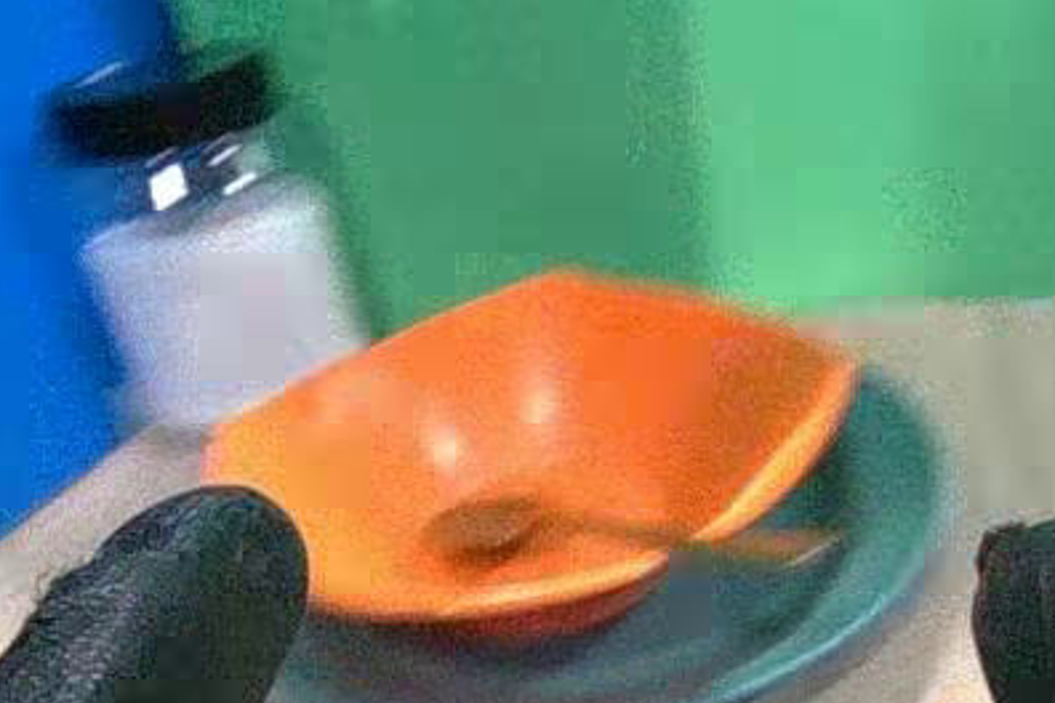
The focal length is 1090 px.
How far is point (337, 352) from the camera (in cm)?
48.8
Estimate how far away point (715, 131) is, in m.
0.458
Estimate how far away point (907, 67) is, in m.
0.429
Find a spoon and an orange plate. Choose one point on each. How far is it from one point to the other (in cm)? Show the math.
Spoon: at (483, 525), depth ≈ 35.8 cm
Orange plate: at (584, 392), depth ≈ 38.3 cm
Difference in the image plane ≈ 5.7 cm
Depth difference = 38.3 - 35.8 = 2.5 cm
Total distance = √(difference in the image plane² + depth difference²) = √(5.7² + 2.5²) = 6.2 cm
